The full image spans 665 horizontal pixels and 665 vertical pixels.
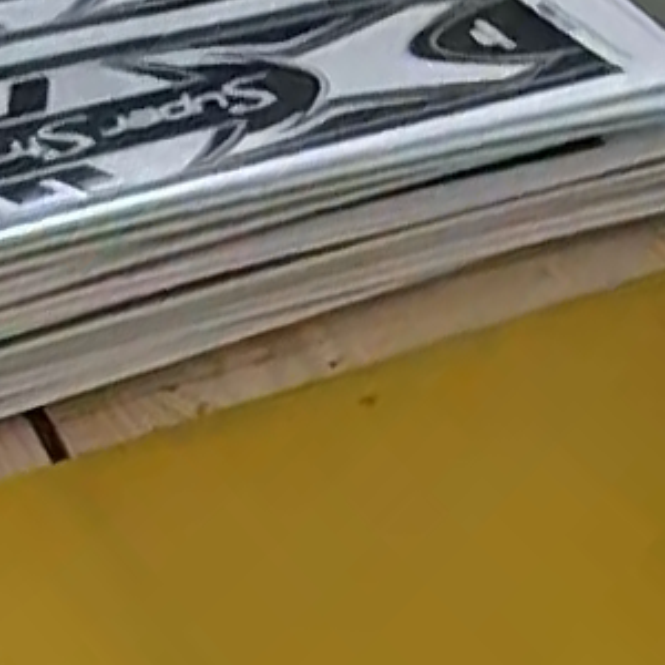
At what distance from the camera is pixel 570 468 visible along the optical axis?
0.467 metres

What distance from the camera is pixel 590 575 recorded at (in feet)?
1.535

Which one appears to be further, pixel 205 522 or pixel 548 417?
pixel 548 417

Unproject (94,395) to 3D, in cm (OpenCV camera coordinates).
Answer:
(-7.4, 1.9, 38.7)

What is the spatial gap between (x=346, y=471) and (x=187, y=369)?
0.230 feet

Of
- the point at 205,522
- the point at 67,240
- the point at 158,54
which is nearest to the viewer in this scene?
the point at 67,240

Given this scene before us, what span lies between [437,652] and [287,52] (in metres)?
0.223

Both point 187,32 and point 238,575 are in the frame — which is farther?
point 187,32

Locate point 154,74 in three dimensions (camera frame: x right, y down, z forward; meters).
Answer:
(-0.062, -0.089, 0.443)

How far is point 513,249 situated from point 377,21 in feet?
0.330

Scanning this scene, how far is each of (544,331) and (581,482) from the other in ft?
0.191

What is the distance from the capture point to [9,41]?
0.450m

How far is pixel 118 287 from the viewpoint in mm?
374

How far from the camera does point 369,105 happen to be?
443 mm

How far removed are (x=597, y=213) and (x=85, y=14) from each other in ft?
0.660

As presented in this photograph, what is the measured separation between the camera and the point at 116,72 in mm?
440

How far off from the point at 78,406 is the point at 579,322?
18.7 cm

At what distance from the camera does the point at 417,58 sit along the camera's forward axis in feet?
1.532

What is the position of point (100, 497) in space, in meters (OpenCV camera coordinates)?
(-0.071, 0.051, 0.383)

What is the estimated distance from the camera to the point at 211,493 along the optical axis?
0.407 m

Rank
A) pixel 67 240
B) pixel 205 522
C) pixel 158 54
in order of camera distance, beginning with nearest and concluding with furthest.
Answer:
pixel 67 240 → pixel 205 522 → pixel 158 54

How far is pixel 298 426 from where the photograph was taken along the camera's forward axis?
421mm

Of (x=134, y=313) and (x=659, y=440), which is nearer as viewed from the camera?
(x=134, y=313)
